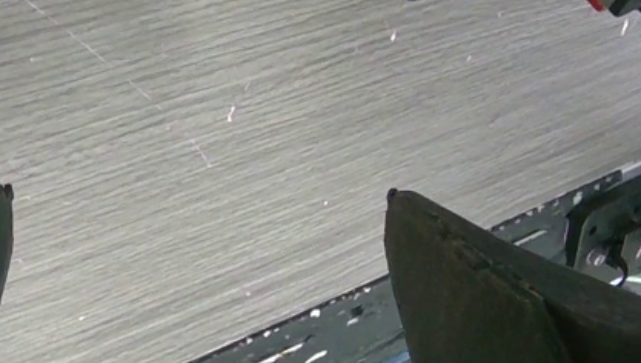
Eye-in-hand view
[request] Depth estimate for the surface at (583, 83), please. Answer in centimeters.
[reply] 37.3
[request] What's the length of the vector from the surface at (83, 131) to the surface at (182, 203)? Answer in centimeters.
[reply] 5.4
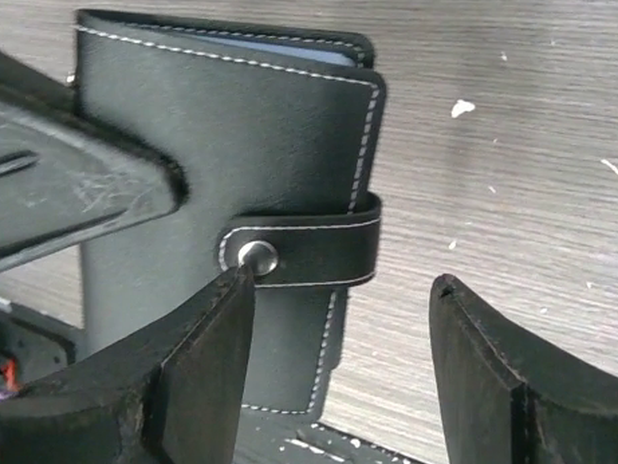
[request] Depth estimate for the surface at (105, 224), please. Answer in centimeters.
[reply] 15.2
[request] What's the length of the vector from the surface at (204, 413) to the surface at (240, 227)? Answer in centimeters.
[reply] 5.6
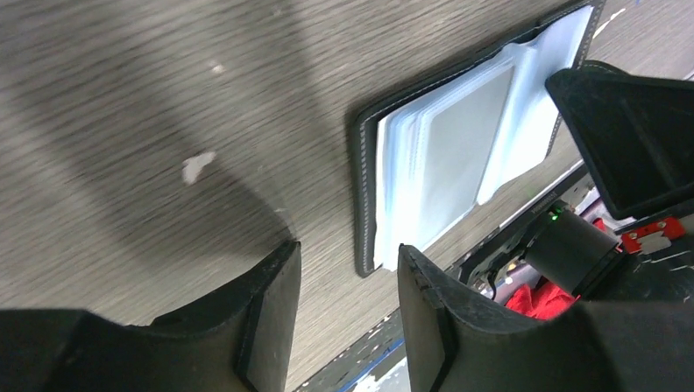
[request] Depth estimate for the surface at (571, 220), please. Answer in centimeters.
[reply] 32.4
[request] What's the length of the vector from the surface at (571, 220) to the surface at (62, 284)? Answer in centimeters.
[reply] 35.2
